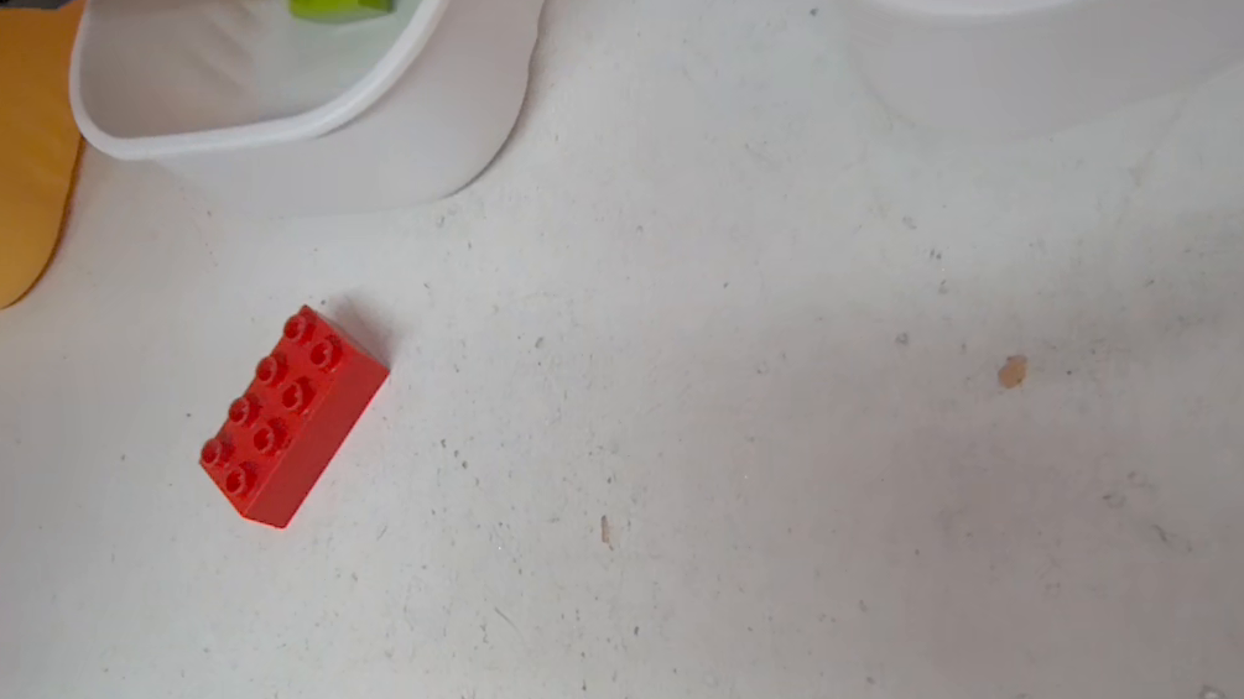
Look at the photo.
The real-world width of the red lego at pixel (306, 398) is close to 36 millimeters.
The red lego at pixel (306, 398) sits 270 millimeters from the camera.
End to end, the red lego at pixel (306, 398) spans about 63 millimeters.
